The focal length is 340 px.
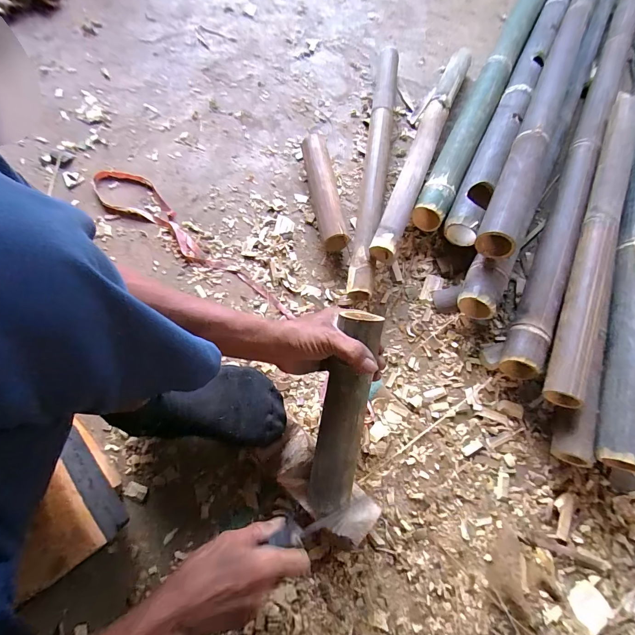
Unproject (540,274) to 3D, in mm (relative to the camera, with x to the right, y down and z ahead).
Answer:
(385, -74, 580)

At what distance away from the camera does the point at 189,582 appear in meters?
0.337

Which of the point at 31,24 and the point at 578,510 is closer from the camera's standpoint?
the point at 578,510

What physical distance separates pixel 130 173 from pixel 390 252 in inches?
21.40

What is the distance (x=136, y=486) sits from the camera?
510 mm

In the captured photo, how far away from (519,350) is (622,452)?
173mm

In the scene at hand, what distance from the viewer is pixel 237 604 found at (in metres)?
0.346

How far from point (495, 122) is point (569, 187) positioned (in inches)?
7.71

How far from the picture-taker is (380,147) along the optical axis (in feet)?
2.179

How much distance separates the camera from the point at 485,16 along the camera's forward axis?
3.144 ft

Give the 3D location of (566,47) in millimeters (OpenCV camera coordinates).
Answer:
(538, -583, 722)

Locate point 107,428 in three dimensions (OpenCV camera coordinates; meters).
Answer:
(-0.322, 0.171, 0.536)

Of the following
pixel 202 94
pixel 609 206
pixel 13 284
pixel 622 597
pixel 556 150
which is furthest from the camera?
pixel 202 94

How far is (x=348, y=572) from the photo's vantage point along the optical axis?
47.0cm

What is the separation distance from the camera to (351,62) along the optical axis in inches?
32.26

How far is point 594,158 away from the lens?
0.646 meters

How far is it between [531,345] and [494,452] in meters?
0.176

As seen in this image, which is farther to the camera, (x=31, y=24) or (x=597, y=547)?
(x=31, y=24)

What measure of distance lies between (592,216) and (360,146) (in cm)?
46.0

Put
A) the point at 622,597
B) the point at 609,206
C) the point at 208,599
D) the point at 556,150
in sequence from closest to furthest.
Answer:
the point at 208,599
the point at 622,597
the point at 609,206
the point at 556,150

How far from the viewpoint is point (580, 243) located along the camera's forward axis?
562 millimetres

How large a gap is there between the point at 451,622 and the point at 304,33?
3.954 ft

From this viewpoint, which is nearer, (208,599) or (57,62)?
(208,599)
